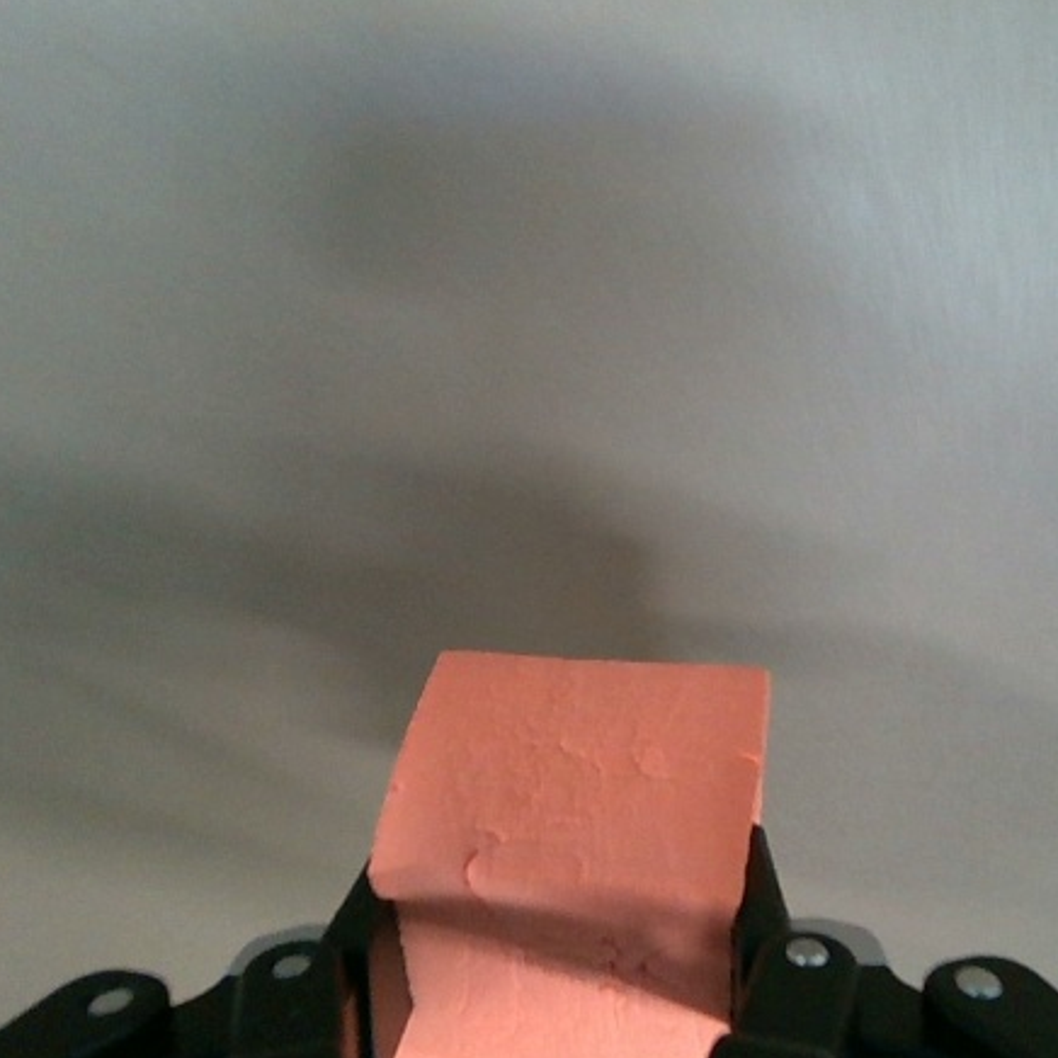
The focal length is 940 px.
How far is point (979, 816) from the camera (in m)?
0.237
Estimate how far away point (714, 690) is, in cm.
15.6
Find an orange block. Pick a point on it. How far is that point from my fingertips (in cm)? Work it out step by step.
Where the fingertips would meet: at (575, 874), depth ~ 16.4 cm
Orange block: at (573, 801), depth ~ 14.0 cm
Ahead = object depth - fingertip depth = 14.0 - 16.4 = -2.4 cm
Right of the fingertips ~ 0.1 cm
Down from the fingertips ~ -2.0 cm
Straight-line distance = sqrt(ahead**2 + right**2 + down**2) = sqrt((-2.4)**2 + 0.1**2 + (-2.0)**2) = 3.1 cm
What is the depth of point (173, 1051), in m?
0.106
